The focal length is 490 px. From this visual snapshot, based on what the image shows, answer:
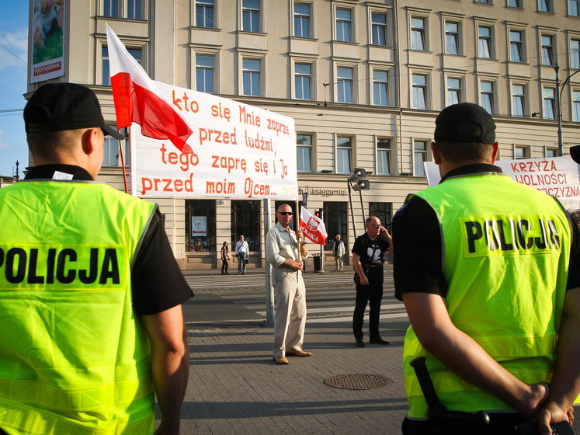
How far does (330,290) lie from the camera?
15.5 metres

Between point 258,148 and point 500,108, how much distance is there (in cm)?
2813

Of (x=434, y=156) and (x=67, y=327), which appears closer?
(x=67, y=327)

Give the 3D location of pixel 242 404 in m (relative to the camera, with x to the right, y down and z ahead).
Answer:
(-0.47, 1.87, 4.85)

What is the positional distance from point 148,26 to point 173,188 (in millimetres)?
21542

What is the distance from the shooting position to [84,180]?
1779 millimetres

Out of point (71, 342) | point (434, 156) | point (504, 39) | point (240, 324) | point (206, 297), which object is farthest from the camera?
point (504, 39)

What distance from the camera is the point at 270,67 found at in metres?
27.2

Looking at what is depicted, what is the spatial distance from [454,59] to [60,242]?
32.8 m

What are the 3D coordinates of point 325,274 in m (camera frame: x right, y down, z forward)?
(1.75, 2.80, 23.80)

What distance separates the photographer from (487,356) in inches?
66.5

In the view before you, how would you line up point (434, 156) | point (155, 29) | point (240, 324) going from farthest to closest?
point (155, 29) → point (240, 324) → point (434, 156)

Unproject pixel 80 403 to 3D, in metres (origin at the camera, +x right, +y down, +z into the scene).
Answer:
(-0.68, 0.61, 1.58)

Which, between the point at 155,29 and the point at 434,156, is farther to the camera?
the point at 155,29

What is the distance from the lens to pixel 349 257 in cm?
2885

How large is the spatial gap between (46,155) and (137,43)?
2617 centimetres

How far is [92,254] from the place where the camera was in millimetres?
1641

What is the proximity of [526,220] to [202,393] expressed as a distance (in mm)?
4261

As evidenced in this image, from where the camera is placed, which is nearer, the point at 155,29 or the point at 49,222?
the point at 49,222

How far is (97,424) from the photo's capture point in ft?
5.23

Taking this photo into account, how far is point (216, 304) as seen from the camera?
12.4 meters

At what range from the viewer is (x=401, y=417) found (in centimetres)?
448

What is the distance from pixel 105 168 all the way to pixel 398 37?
61.6 ft
